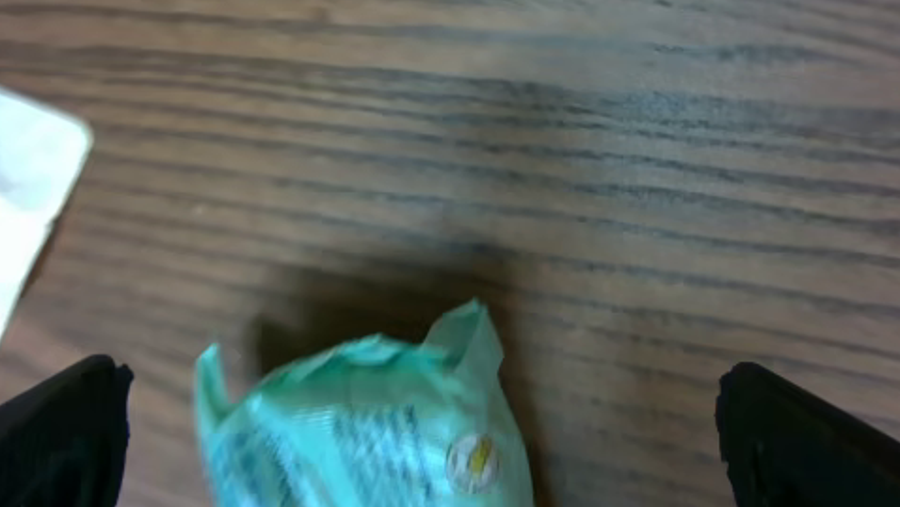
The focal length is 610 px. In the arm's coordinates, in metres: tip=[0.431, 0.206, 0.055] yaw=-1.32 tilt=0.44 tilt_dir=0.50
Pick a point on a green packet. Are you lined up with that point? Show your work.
Green packet: pixel (373, 426)
Where the gripper would land: (457, 325)
Error right in the picture ≈ -0.015 m
Error up in the picture ≈ -0.017 m
Picture right, in the arm's axes = (cos(yaw), sin(yaw)) = (cos(-1.32), sin(-1.32)) = (0.248, -0.969)
Picture up, in the arm's axes = (-sin(yaw), cos(yaw)) = (0.969, 0.248)
Move = error right * picture right + error up * picture up = -0.015 * (0.248, -0.969) + (-0.017) * (0.969, 0.248) = (-0.020, 0.010) m
Target = tip + move = (0.431, 0.206) + (-0.020, 0.010) = (0.411, 0.216) m
Distance to move = sqrt((-0.020)^2 + 0.010^2) = 0.022 m
Lined up (within 0.02 m)? 0.022 >= 0.02, so no
